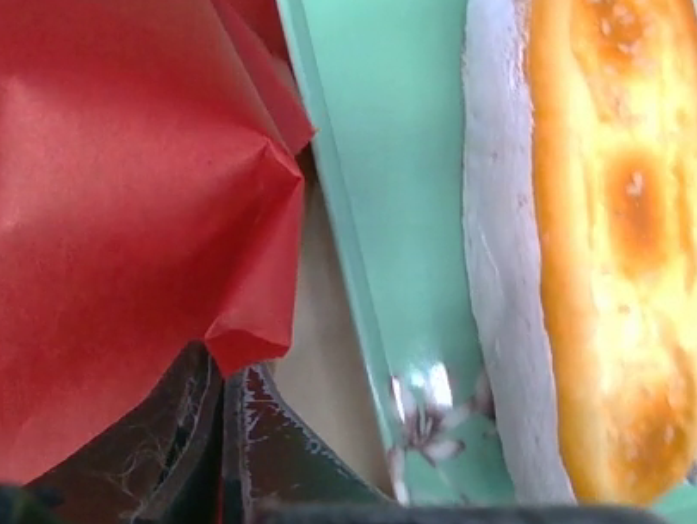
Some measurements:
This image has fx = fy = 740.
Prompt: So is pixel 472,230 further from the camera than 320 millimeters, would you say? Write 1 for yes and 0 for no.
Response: 0

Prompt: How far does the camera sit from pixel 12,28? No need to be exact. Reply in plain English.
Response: The depth is 198 millimeters.

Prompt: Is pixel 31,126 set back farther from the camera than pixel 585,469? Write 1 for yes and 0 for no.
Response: 0

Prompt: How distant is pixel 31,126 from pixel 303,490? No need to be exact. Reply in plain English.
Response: It's about 158 millimeters.

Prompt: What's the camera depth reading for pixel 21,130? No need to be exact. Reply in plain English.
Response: Looks like 198 millimeters.

